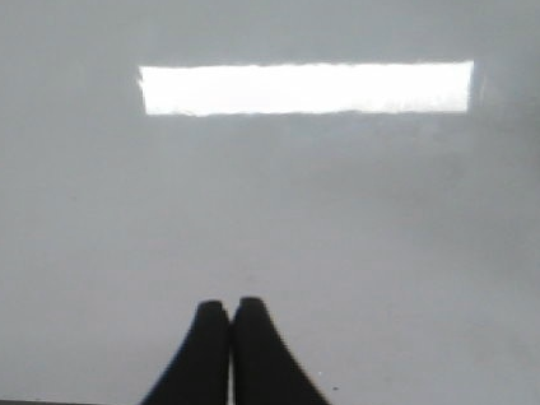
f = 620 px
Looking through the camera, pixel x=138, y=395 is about 27.2 cm away.
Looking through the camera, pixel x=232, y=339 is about 10.0 cm away.
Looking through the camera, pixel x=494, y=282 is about 28.8 cm away.
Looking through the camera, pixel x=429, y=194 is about 30.2 cm away.
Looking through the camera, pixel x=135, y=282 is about 28.7 cm away.
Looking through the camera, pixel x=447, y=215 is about 29.8 cm away.
